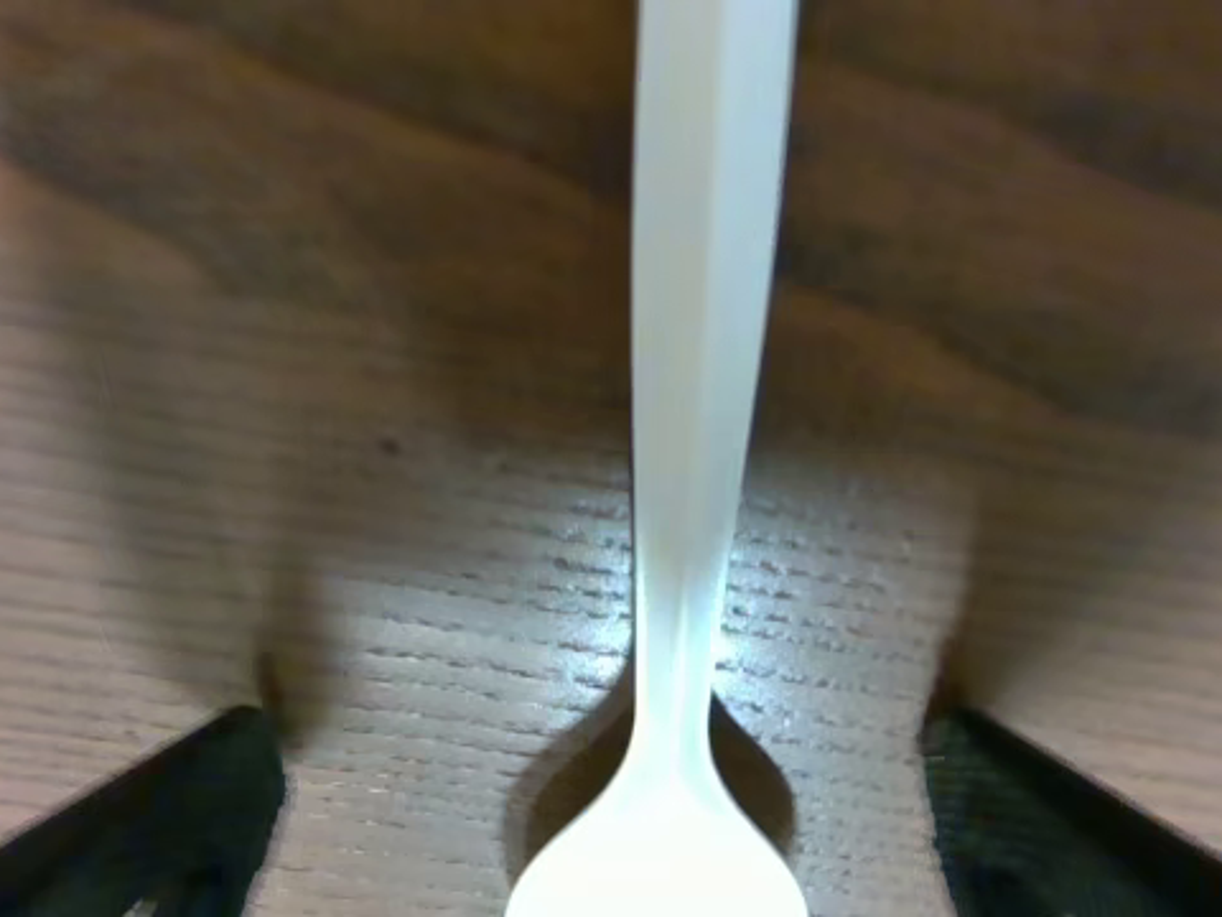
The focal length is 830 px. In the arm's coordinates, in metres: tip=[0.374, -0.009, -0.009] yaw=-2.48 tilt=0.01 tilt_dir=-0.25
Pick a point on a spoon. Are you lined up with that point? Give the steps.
Spoon: pixel (665, 854)
Where the gripper would land: (587, 742)
Offset right in the picture: about 0.010 m
Offset up in the picture: about -0.013 m
Picture right, in the arm's axes = (cos(yaw), sin(yaw)) = (cos(-2.48), sin(-2.48)) = (-0.789, -0.614)
Picture up, in the arm's axes = (-sin(yaw), cos(yaw)) = (0.614, -0.789)
Move = offset right * picture right + offset up * picture up = 0.010 * (-0.789, -0.614) + (-0.013) * (0.614, -0.789) = (-0.016, 0.004) m
Goal = tip + move = (0.374, -0.009) + (-0.016, 0.004) = (0.358, -0.005) m
Length of the move = sqrt((-0.016)^2 + 0.004^2) = 0.016 m
Lined up (within 0.02 m)? 0.016 < 0.02, so yes
